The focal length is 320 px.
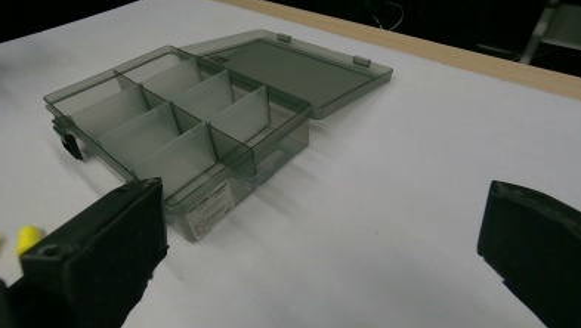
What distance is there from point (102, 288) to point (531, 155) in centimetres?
28.8

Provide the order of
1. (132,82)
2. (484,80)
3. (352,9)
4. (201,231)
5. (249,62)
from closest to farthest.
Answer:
(201,231), (132,82), (484,80), (249,62), (352,9)

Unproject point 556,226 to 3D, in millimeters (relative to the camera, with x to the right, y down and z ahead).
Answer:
(54, 13, 65)

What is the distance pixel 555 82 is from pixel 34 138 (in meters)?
0.525

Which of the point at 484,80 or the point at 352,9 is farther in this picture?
the point at 352,9

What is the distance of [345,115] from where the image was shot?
0.994 feet

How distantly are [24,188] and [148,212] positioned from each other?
0.839ft

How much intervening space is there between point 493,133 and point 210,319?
0.255 m

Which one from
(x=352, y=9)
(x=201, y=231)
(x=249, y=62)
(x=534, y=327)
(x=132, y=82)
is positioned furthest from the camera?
(x=352, y=9)

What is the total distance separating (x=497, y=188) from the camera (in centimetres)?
7.8

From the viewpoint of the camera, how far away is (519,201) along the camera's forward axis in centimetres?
7.2

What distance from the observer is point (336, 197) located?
233 millimetres

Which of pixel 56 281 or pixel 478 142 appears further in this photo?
pixel 478 142

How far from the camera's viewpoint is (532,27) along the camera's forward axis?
130.0cm

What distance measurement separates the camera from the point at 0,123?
0.329 metres

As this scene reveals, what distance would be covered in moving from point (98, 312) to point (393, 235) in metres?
0.178

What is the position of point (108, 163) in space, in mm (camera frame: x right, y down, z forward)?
(-127, 0, 223)

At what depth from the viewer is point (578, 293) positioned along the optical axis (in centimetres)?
6.3

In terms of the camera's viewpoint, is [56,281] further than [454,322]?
No

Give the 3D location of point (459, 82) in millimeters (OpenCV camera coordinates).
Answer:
(173, -84, 329)

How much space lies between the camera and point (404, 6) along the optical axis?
4.435ft

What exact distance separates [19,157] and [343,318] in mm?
309

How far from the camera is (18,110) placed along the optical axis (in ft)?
1.135
